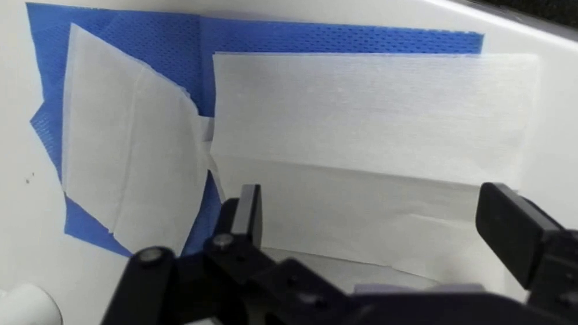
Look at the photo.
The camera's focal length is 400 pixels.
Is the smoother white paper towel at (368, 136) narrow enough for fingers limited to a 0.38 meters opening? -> yep
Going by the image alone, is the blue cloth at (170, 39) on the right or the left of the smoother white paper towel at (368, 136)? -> left
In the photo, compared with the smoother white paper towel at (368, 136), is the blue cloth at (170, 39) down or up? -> up
